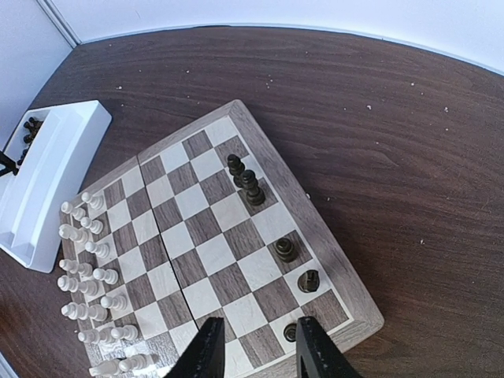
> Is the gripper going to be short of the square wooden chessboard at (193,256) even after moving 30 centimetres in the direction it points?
no
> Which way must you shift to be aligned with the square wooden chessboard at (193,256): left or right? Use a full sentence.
To center on the square wooden chessboard at (193,256), the arm must translate left.
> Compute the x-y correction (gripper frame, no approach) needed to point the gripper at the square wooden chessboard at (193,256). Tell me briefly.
Go 6.0 centimetres to the left and 6.8 centimetres down.
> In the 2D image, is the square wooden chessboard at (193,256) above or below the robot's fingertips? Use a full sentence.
The square wooden chessboard at (193,256) appears above the robot's fingertips in the 2D image.
